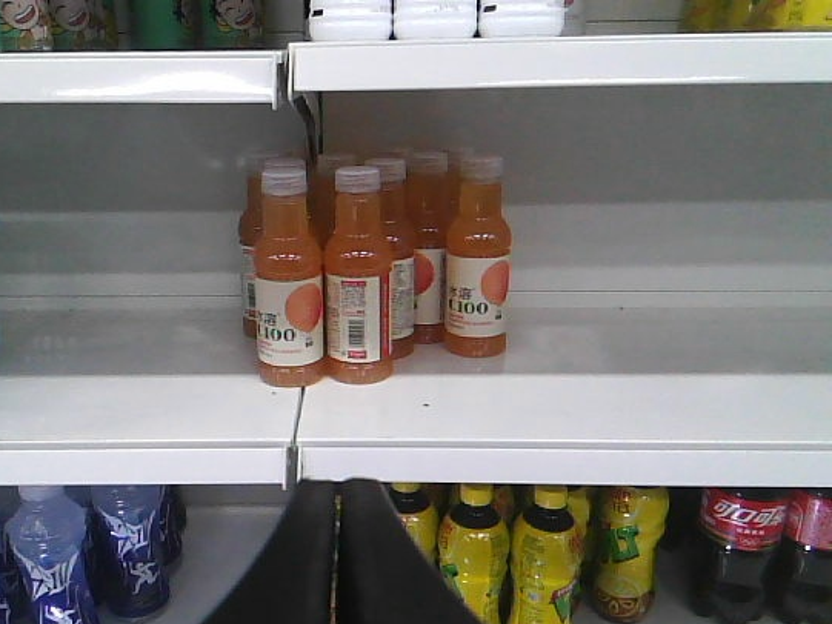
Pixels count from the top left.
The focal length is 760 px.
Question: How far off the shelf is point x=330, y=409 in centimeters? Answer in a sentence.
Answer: Its height is 0.0 cm.

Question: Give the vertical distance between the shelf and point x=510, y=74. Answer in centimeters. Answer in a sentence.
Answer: It's 28.0 cm up.

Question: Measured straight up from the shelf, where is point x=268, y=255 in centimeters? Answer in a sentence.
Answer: It's 12.4 cm up.

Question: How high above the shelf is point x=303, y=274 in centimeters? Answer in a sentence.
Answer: It's 10.9 cm up.

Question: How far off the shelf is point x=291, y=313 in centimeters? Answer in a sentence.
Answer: Its height is 7.4 cm.

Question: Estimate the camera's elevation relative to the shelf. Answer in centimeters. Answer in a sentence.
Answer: The camera is at 30.9 cm.

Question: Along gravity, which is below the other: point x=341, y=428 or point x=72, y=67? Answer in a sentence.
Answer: It's point x=341, y=428.

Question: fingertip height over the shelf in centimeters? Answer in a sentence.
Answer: The drop is 23.5 cm.

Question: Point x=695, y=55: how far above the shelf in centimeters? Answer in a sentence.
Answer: Its height is 29.0 cm.

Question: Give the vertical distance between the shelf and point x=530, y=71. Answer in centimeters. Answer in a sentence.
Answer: Its height is 28.2 cm.

